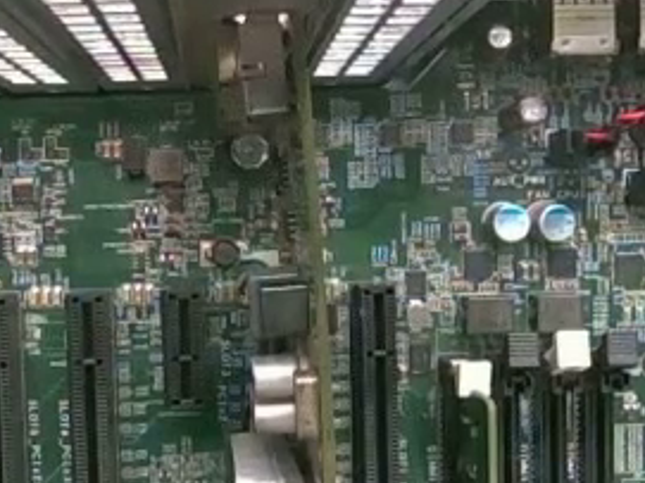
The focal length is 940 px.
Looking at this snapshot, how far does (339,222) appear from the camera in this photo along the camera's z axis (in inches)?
8.17

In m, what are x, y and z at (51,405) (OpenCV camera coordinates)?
(-0.060, 0.036, 0.202)

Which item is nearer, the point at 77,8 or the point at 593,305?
the point at 77,8

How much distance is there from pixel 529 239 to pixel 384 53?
6.2 cm

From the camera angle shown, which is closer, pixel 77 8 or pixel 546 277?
pixel 77 8

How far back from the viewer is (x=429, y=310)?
210 mm

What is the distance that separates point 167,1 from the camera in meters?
0.123

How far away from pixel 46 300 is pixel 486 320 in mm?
96

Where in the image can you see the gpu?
[305, 379]

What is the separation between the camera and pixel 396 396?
20.5 cm

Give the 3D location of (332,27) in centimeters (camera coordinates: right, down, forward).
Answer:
(0.1, -3.2, 14.2)

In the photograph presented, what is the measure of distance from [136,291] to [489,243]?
78 millimetres

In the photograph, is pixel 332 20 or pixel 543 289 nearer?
pixel 332 20

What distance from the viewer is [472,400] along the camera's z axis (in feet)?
0.627

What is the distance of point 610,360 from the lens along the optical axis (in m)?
0.193

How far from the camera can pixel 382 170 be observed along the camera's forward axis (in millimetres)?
208

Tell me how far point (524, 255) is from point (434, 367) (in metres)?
0.032

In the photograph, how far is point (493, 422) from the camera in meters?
0.178
